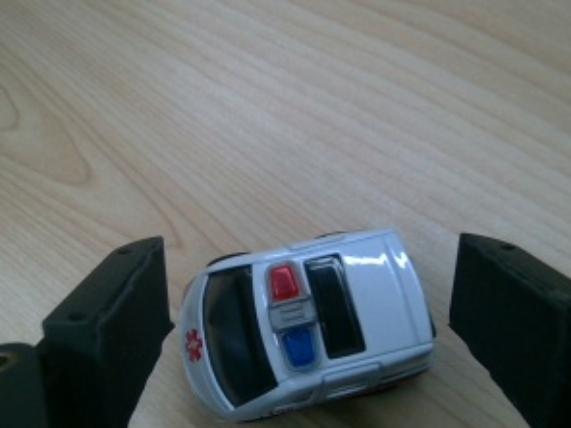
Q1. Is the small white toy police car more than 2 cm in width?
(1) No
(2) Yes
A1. 2

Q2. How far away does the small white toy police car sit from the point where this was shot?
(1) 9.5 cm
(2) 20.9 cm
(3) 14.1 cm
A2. 1

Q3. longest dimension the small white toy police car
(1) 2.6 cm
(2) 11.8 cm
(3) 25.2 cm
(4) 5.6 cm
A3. 4

